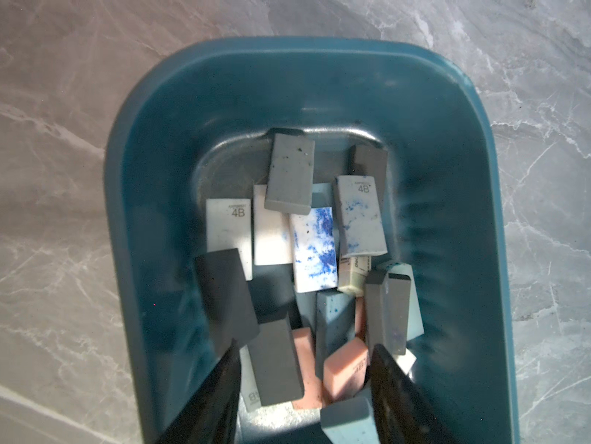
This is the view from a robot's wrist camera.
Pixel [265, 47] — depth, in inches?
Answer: 3.6 inches.
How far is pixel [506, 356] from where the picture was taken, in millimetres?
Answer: 120 millimetres.
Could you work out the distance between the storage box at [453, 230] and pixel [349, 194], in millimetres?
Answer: 62 millimetres.
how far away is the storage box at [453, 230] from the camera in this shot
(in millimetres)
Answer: 138 millimetres.
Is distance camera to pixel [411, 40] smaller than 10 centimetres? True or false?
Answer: False.
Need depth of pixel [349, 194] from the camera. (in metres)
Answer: 0.142 metres.
